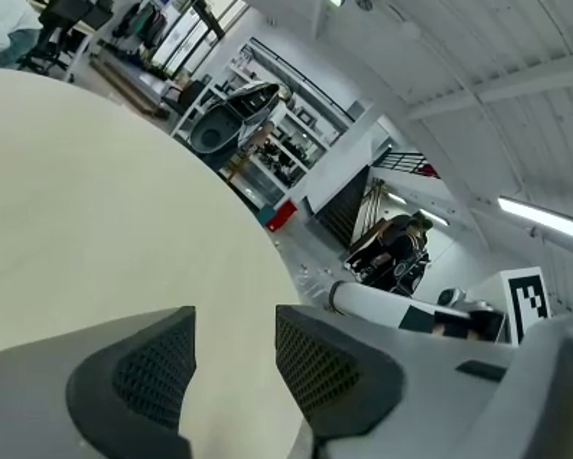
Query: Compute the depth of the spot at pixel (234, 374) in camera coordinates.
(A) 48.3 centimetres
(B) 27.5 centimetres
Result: B
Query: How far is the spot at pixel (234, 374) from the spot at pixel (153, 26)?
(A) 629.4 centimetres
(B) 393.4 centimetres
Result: A
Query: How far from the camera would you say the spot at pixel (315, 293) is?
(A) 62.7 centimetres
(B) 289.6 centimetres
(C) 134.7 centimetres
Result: B
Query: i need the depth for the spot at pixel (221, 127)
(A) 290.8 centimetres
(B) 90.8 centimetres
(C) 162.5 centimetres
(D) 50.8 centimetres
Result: C
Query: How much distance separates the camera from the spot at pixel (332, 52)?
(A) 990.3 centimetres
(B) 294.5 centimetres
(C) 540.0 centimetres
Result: B
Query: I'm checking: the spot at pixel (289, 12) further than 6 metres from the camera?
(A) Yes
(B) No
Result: B
